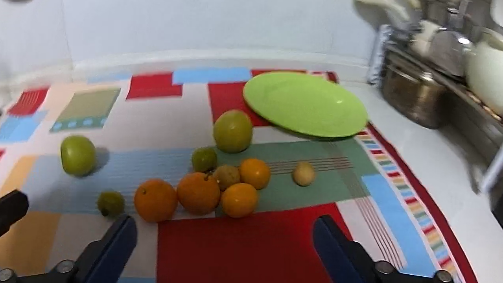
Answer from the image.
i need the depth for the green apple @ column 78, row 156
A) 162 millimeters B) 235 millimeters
B)

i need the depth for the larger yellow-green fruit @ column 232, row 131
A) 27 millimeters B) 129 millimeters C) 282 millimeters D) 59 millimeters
C)

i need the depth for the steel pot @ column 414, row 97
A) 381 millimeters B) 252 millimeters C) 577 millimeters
A)

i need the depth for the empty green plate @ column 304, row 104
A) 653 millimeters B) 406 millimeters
B)

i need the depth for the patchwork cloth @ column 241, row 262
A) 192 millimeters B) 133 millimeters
A)

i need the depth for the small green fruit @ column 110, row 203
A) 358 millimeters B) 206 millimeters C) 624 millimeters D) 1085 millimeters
B)

